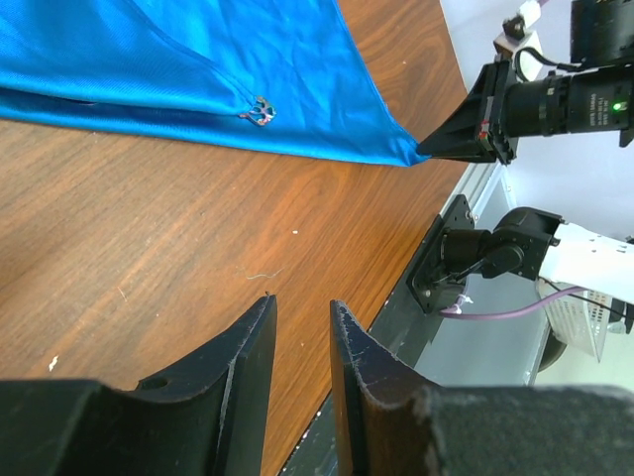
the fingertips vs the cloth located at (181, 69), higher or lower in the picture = lower
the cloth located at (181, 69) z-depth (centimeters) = 27.1
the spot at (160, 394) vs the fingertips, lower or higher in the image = lower
